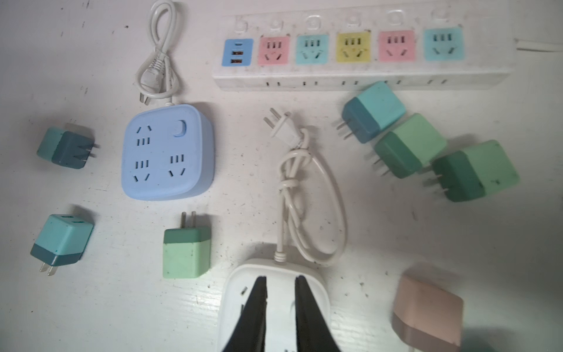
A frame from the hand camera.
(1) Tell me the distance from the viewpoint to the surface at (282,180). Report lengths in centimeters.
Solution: Roughly 20.2 centimeters from the viewpoint.
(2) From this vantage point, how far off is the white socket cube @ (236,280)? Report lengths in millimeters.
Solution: I'd say 180 millimeters.
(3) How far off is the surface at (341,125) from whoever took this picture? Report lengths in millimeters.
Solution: Its depth is about 220 millimeters.
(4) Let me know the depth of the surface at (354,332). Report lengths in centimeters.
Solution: 18.4 centimeters from the camera.
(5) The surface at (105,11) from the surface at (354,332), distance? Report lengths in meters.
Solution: About 0.535 meters apart.
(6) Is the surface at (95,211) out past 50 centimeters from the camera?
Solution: No
